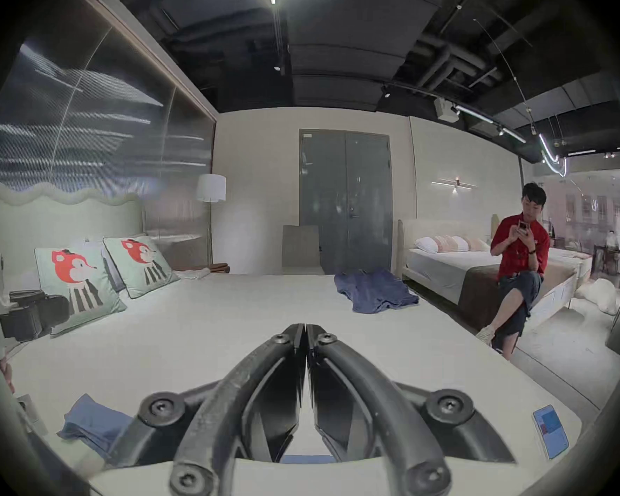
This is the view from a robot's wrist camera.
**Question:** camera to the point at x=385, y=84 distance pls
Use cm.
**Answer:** 192.4

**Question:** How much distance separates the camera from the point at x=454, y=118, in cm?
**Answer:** 254.9

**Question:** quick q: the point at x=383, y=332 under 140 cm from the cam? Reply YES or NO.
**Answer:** YES.

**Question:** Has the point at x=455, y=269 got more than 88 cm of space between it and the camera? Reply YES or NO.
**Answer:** YES.

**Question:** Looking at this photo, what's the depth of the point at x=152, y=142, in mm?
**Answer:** 1353

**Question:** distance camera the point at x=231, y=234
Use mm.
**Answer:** 2788

